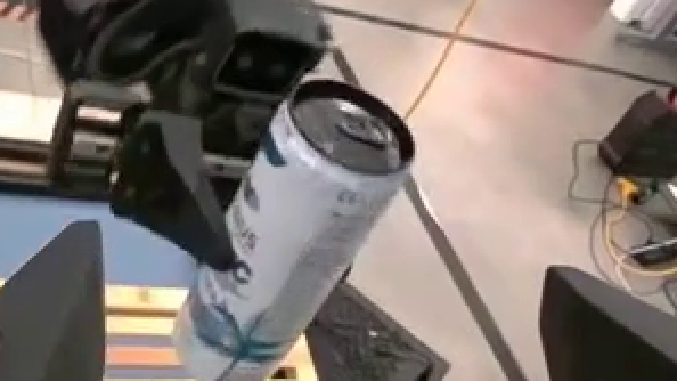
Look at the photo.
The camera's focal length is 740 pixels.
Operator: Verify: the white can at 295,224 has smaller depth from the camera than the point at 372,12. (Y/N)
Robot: Y.
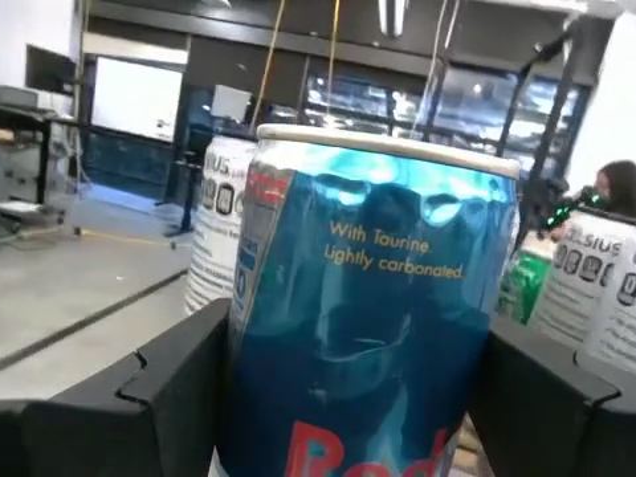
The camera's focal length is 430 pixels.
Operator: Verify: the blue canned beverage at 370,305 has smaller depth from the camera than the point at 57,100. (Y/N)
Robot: Y.
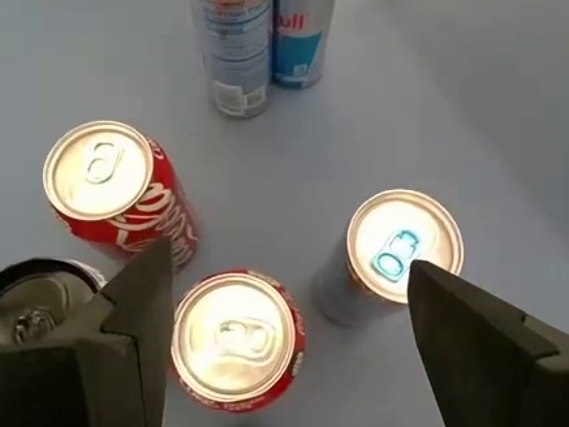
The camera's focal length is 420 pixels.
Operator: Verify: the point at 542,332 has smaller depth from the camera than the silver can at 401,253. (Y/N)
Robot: Y.
